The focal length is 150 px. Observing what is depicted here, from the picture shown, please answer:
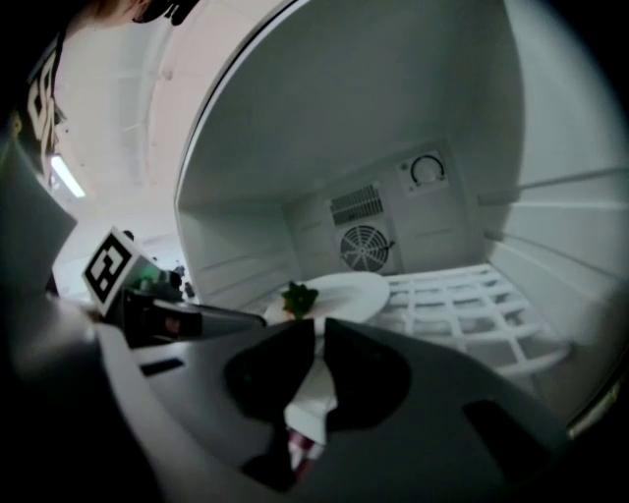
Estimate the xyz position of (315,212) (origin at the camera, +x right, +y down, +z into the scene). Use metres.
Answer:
(-0.003, -0.069, 0.282)

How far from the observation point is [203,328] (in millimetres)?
97

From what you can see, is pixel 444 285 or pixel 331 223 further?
pixel 331 223

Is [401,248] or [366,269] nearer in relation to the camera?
[401,248]

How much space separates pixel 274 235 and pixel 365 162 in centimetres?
22.1

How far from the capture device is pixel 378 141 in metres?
0.152

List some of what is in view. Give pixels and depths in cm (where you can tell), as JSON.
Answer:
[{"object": "plate", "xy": [344, 292]}, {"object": "dial", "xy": [425, 170], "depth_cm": 16.2}]

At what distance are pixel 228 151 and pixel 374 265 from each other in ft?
0.793

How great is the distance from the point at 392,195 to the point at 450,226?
0.093 m

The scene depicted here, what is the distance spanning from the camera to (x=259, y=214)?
0.285m

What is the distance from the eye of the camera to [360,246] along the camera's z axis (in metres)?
0.237

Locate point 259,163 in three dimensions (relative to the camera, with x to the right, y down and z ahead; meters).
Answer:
(-0.067, -0.098, 0.151)

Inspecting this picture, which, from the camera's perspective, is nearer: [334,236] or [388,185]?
[388,185]

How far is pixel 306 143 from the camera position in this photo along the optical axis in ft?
0.452

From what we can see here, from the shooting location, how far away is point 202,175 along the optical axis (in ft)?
0.429

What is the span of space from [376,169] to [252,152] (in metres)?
0.174

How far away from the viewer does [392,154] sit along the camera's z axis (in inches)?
7.10

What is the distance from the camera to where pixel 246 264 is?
0.251 meters
